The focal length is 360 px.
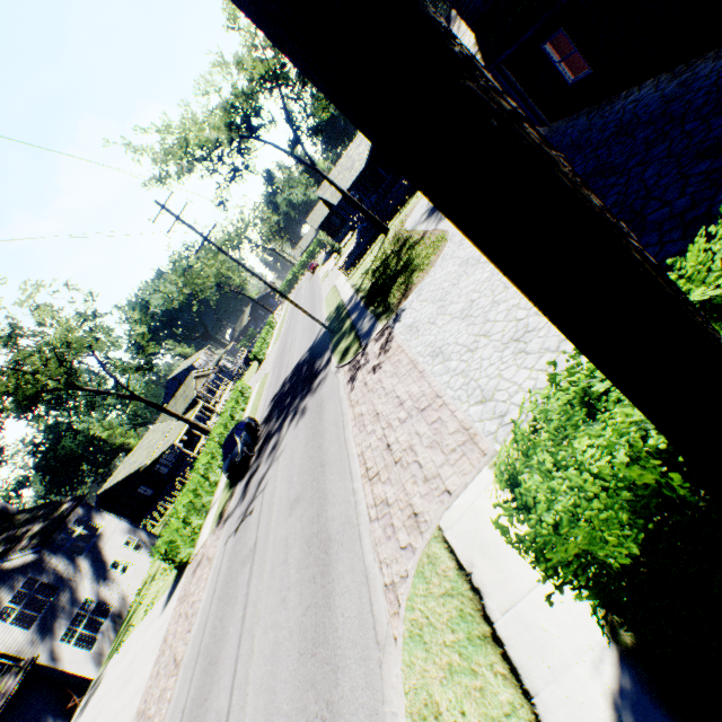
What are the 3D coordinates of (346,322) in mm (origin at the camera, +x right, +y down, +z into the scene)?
(-854, -2357, 21859)

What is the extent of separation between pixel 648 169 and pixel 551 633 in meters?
9.02

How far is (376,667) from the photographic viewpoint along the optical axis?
19.3 feet

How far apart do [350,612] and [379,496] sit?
2.34m

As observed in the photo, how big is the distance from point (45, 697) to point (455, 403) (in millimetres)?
28139

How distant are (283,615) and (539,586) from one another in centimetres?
697

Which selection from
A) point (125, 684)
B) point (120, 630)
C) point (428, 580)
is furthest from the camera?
point (120, 630)

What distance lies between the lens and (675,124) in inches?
312

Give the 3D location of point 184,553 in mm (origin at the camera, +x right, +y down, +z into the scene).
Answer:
(-9155, 9974, 18719)

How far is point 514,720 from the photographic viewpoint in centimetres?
395

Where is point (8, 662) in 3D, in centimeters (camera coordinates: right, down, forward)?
(-1826, 1563, 1870)

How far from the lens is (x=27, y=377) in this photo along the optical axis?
1121 inches

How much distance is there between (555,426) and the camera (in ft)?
10.5

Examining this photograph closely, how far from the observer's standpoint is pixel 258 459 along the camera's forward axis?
1983 cm

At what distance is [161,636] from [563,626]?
1796cm

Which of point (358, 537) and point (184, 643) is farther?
point (184, 643)

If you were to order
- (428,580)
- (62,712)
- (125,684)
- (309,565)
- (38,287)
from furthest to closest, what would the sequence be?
(38,287)
(62,712)
(125,684)
(309,565)
(428,580)

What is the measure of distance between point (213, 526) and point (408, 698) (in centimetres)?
1665

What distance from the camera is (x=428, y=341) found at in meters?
11.5

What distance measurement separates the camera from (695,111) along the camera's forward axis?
25.1 feet

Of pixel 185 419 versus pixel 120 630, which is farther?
pixel 185 419

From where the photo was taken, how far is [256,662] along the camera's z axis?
28.5 feet

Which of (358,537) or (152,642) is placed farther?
(152,642)
